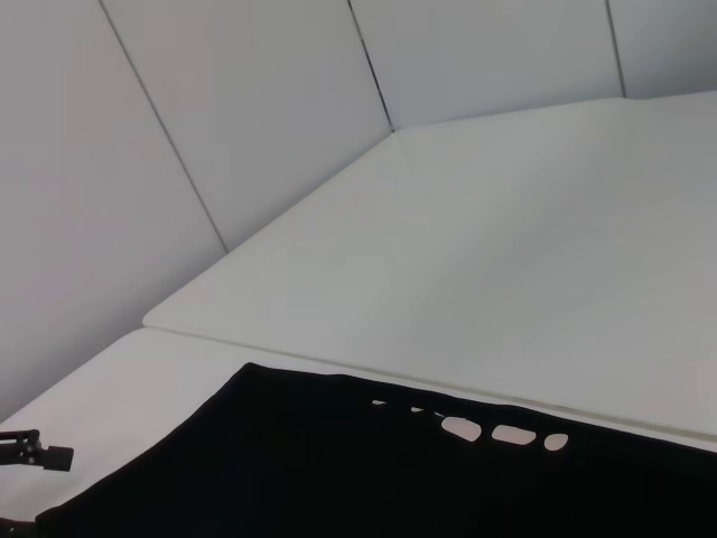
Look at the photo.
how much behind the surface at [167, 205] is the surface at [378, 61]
8.5 inches.
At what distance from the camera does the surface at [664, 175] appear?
26.8 inches.
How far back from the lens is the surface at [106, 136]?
32.9 inches.
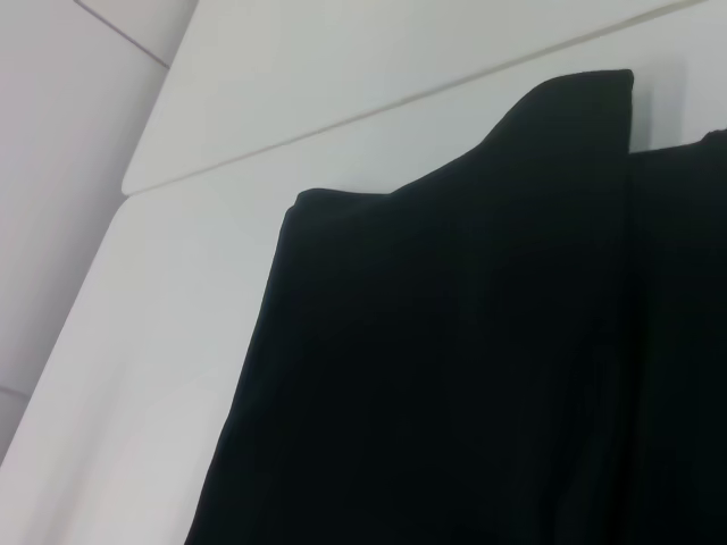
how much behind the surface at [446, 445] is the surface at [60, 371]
12.7 inches.
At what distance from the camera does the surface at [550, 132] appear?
12.1 inches.
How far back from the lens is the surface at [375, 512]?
11.3 inches.
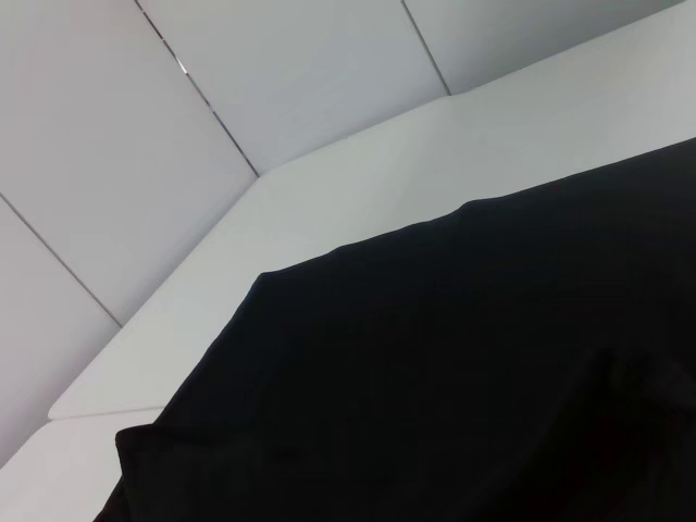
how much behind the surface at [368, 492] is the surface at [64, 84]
21.5 inches.
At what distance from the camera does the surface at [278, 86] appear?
42.3 inches.
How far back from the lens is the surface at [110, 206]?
38.1 inches.
